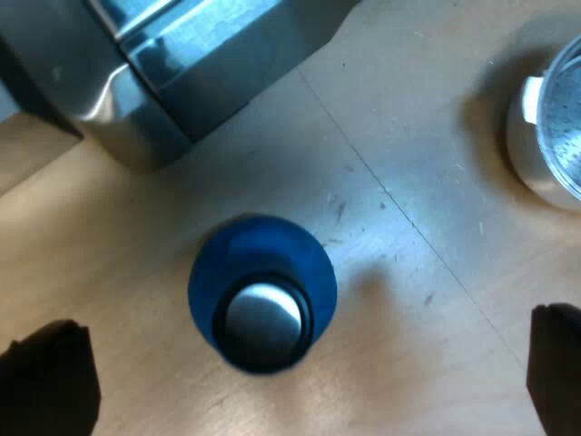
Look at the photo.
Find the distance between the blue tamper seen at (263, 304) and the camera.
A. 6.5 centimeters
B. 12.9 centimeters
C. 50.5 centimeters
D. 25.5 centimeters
B. 12.9 centimeters
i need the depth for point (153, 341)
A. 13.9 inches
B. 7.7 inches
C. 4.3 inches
B. 7.7 inches
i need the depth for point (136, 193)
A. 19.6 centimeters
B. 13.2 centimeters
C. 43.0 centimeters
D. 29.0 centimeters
A. 19.6 centimeters
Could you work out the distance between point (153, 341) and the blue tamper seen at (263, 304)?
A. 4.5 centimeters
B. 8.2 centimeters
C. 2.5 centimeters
B. 8.2 centimeters
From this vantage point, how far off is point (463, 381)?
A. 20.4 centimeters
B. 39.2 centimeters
A. 20.4 centimeters
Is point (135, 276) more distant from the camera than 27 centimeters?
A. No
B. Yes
A. No
